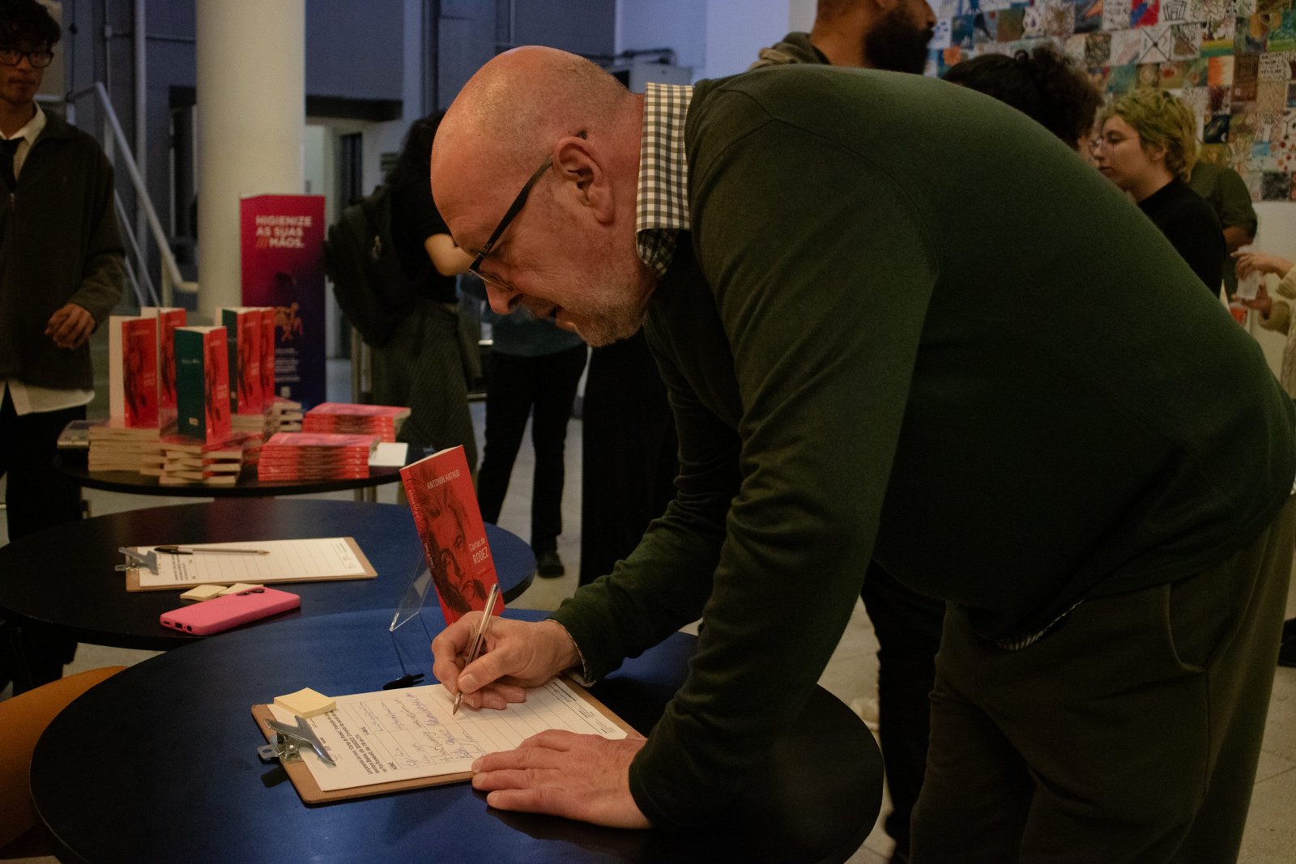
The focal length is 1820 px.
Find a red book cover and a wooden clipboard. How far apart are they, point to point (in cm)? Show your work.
Red book cover: pixel (451, 531), depth ≈ 180.5 cm
Wooden clipboard: pixel (397, 785), depth ≈ 148.0 cm
Gap in the image plane ≈ 18.9 cm
Depth gap = 180.5 - 148.0 = 32.5 cm
Total distance = √(gap in the image plane² + depth gap²) = √(18.9² + 32.5²) = 37.6 cm
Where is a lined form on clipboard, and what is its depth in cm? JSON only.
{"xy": [429, 736], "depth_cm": 157.0}
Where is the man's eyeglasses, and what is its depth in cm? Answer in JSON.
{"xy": [505, 223], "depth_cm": 148.1}
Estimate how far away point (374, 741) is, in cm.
155.6
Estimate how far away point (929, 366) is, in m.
1.37
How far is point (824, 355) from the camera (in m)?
1.27
